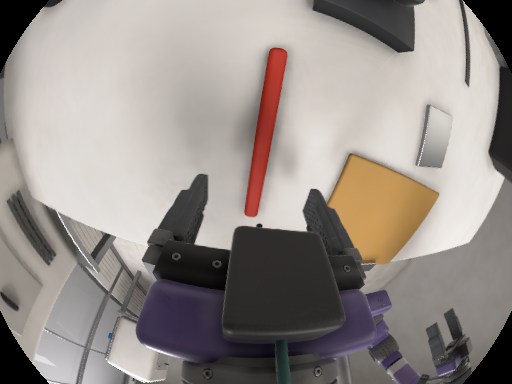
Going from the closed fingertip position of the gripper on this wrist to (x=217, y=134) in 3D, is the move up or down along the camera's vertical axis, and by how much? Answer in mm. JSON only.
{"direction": "up", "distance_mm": 64}

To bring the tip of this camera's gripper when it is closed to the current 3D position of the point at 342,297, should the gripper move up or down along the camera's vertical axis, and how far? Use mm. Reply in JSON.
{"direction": "down", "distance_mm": 42}

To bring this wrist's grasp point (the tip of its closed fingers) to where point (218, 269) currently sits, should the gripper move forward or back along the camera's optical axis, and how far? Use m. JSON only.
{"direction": "back", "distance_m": 0.096}

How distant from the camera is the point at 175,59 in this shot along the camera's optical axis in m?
0.13

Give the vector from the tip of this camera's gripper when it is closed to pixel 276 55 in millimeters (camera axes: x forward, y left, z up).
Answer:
(-39, -16, 126)

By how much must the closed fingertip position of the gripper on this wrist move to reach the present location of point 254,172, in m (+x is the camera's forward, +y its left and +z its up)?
(0.026, 0.004, 0.023)

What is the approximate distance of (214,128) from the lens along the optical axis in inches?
6.74

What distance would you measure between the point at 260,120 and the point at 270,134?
0.057 feet

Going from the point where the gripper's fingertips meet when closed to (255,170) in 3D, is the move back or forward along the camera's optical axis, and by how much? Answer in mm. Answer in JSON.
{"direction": "forward", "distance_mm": 24}

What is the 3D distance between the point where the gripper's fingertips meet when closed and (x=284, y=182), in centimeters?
5.9

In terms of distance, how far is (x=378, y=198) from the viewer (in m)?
0.21

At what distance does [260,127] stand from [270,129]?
1.0 cm

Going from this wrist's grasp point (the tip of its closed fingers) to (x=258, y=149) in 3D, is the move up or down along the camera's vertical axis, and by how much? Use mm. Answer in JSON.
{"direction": "up", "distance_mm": 45}

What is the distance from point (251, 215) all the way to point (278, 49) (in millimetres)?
191

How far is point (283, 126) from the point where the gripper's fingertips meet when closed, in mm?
77

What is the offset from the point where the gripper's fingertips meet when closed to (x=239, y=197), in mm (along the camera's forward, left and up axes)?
(60, 24, -5)

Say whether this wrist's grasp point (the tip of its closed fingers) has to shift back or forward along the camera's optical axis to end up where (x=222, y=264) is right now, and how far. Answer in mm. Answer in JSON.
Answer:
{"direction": "back", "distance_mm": 94}

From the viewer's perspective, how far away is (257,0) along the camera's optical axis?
0.302 feet

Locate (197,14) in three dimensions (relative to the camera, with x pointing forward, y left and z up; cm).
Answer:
(9.9, 6.1, 18.4)

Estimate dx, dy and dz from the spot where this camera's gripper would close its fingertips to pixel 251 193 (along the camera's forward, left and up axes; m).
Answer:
(0.040, 0.008, 0.000)
